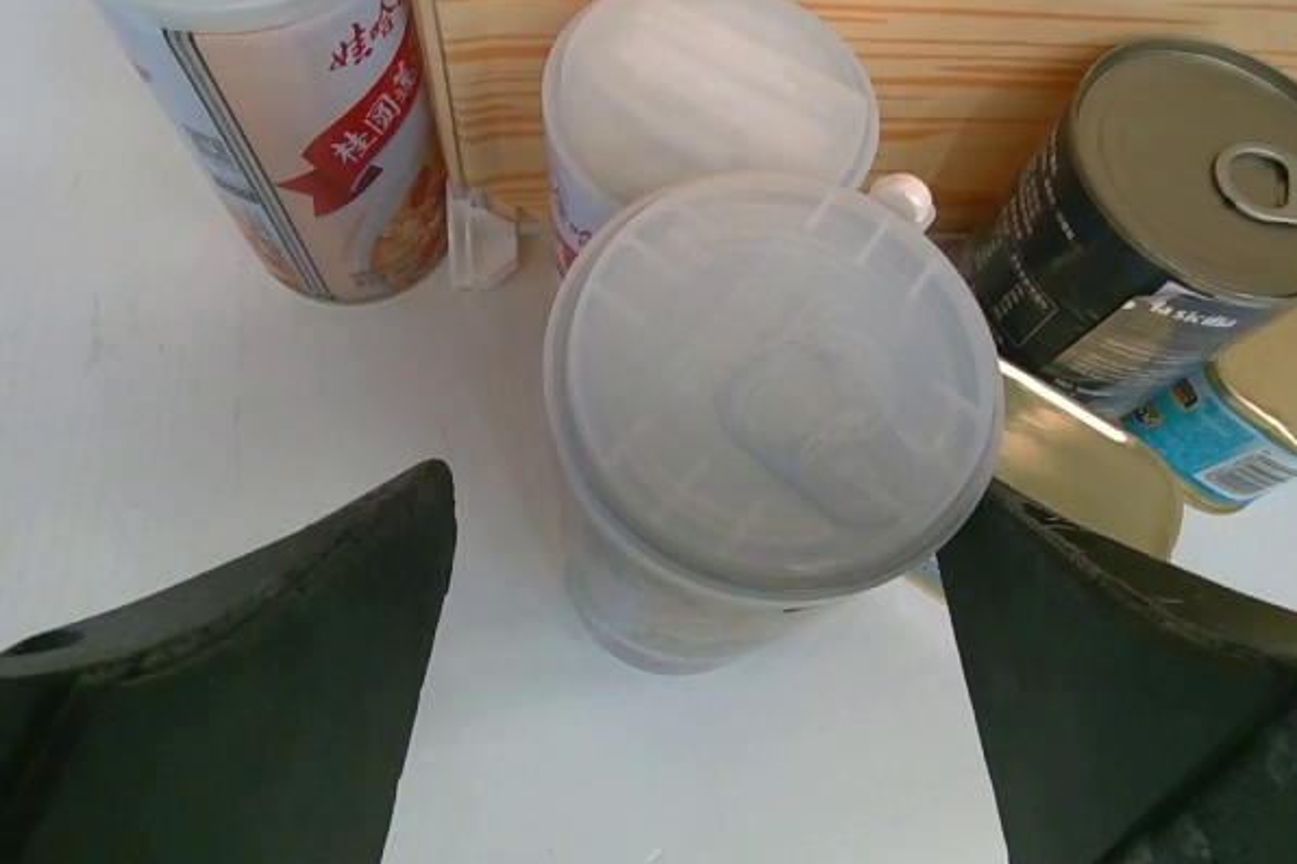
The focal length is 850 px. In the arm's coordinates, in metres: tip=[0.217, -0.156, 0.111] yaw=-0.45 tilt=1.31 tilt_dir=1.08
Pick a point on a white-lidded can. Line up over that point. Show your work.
White-lidded can: at (680, 79)
Spot straight below the gripper: (690, 485)
Gap right in the picture ≈ -0.004 m
Gap up in the picture ≈ 0.075 m
Picture right, in the arm's axes = (cos(yaw), sin(yaw)) = (cos(-0.45), sin(-0.45)) = (0.900, -0.435)
Picture up, in the arm's axes = (-sin(yaw), cos(yaw)) = (0.435, 0.900)
Move = gap right × picture right + gap up × picture up = -0.004 × (0.900, -0.435) + 0.075 × (0.435, 0.900) = (0.029, 0.069) m
Target = tip + move = (0.217, -0.156) + (0.029, 0.069) = (0.246, -0.087) m
Distance to move = √(0.029² + 0.069²) = 0.075 m
Lined up to begin with (within 0.02 m)? 0.075 ≥ 0.02, so no
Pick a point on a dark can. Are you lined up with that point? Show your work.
Dark can: at (1197, 194)
Spot straight below the gripper: (690, 485)
Gap right in the picture ≈ 0.117 m
Gap up in the picture ≈ 0.072 m
Picture right, in the arm's axes = (cos(yaw), sin(yaw)) = (cos(-0.45), sin(-0.45)) = (0.900, -0.435)
Picture up, in the arm's axes = (-sin(yaw), cos(yaw)) = (0.435, 0.900)
Move = gap right × picture right + gap up × picture up = 0.117 × (0.900, -0.435) + 0.072 × (0.435, 0.900) = (0.137, 0.014) m
Target = tip + move = (0.217, -0.156) + (0.137, 0.014) = (0.354, -0.142) m
Distance to move = √(0.137² + 0.014²) = 0.138 m
Lined up (within 0.02 m)? 0.138 ≥ 0.02, so no
